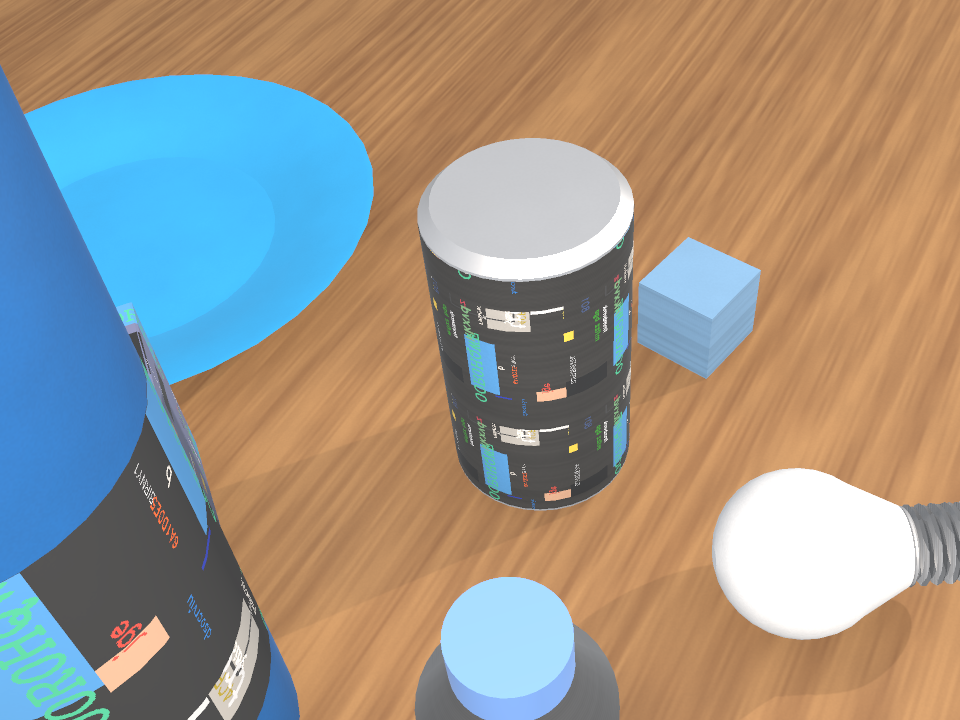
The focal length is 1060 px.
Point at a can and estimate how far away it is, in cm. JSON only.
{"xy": [533, 316], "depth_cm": 31.1}
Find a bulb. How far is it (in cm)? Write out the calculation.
Position in the image: (826, 551)
Edges: (836, 478), (836, 633)
Span in the image = 633 - 478 = 155 px
Real span ~ 4.6 cm
Depth = focal length * real span / span in the image = 1060 * 4.6 / 155 = 31.5 cm
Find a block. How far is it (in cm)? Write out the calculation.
Position in the image: (697, 306)
Edges: (668, 358), (723, 254)
Span in the image = sqrt((723 - 668)**2 + (358 - 254)**2) = 118 px
Real span ~ 4.7 cm
Depth = focal length * real span / span in the image = 1060 * 4.7 / 118 = 42.2 cm
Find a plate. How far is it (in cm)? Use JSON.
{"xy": [208, 204], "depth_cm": 52.5}
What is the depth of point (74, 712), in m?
0.237
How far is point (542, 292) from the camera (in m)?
0.304
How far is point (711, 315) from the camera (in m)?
0.401
